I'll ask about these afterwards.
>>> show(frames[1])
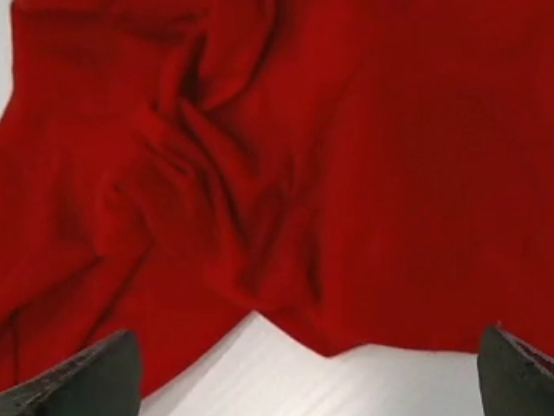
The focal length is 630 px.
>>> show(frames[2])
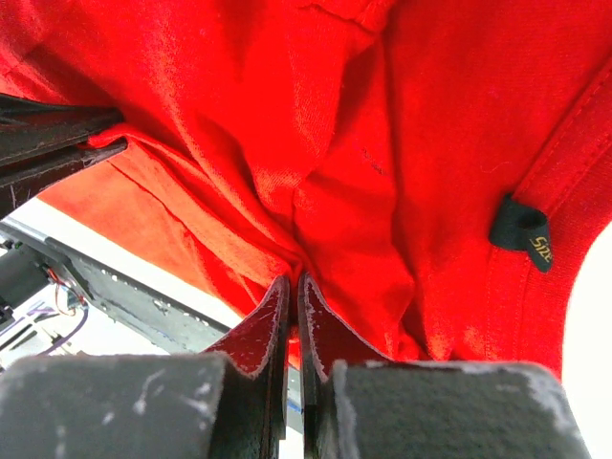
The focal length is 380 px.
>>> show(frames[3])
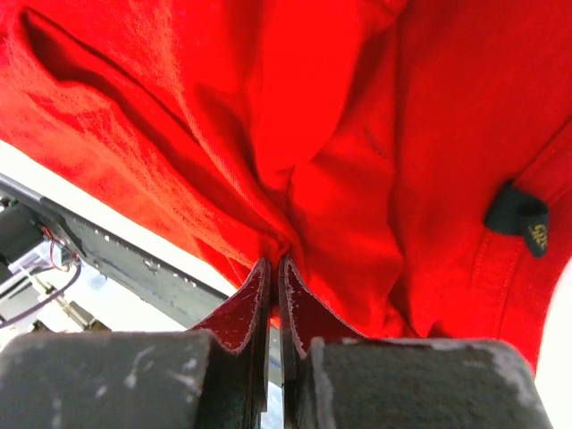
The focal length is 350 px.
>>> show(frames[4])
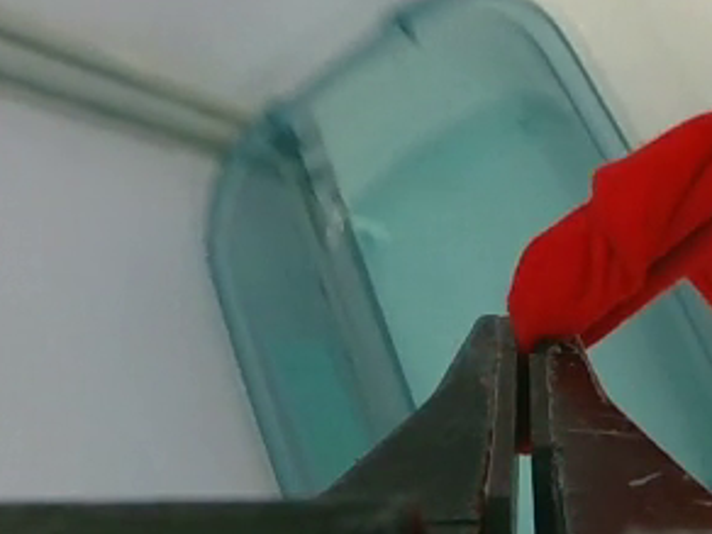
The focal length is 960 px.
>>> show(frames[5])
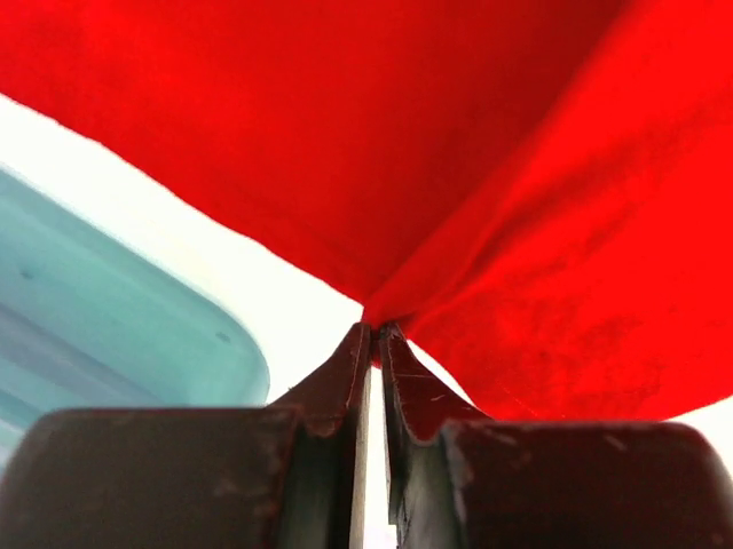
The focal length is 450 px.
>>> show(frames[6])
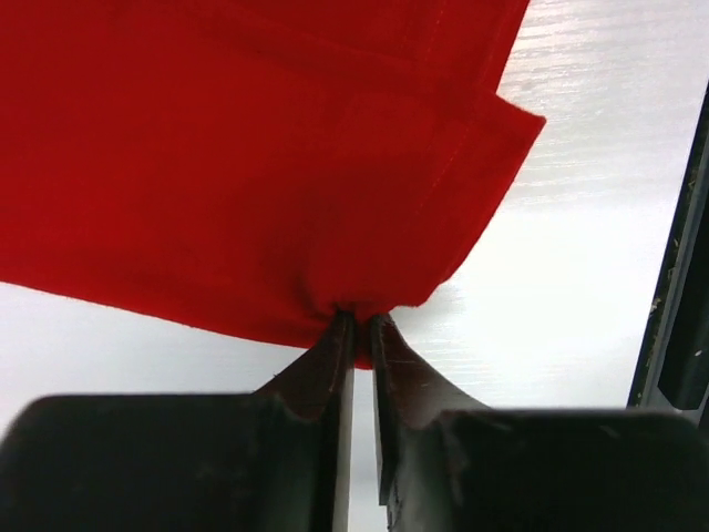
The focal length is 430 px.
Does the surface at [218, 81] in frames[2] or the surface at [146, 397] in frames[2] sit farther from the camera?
The surface at [218, 81] in frames[2].
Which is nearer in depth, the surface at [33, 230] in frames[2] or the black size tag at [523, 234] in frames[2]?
The black size tag at [523, 234] in frames[2].
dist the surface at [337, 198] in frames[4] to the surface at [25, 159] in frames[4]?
~0.20m.
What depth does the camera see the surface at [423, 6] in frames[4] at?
~0.53m.
